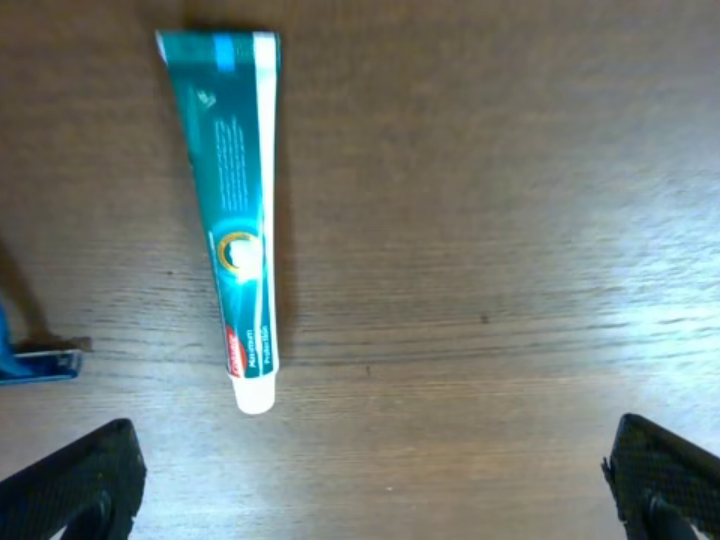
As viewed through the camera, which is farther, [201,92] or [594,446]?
[594,446]

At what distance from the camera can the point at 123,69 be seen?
0.520 ft

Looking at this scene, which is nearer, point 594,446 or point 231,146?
point 231,146

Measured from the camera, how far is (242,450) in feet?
0.830

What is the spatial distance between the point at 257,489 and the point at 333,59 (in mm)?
226

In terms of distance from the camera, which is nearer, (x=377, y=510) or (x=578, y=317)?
(x=578, y=317)

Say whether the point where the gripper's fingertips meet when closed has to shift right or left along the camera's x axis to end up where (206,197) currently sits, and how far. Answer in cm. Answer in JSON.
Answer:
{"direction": "left", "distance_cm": 5.3}

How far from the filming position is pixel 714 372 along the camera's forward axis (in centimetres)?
22.6

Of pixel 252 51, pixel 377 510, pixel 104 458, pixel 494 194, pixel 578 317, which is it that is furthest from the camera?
pixel 377 510

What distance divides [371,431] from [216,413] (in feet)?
0.250

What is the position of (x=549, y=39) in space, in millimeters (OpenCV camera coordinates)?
(61, -73, 152)

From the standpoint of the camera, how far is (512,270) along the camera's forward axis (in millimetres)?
196

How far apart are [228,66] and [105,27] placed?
0.041 metres

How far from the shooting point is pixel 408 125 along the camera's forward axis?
16.7 centimetres

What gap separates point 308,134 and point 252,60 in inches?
1.16

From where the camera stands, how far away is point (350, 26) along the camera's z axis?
15.1 centimetres

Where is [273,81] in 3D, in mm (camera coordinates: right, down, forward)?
(-27, -59, 153)

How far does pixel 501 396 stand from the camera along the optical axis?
0.233 metres

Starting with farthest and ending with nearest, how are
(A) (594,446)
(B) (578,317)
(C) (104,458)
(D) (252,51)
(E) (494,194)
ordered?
(A) (594,446) > (B) (578,317) > (E) (494,194) > (D) (252,51) > (C) (104,458)

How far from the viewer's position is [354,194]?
0.179 meters

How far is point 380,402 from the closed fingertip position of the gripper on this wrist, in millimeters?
143

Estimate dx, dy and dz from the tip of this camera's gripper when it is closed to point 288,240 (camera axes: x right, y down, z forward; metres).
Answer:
(-0.030, -0.045, 0.094)

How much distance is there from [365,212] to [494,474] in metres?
0.173

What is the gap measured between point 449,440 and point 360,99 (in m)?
0.175

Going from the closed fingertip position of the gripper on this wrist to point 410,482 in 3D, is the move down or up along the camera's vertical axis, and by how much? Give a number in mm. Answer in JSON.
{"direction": "down", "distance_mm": 83}

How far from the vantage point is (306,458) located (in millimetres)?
256

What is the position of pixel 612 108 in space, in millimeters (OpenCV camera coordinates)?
(87, -55, 163)
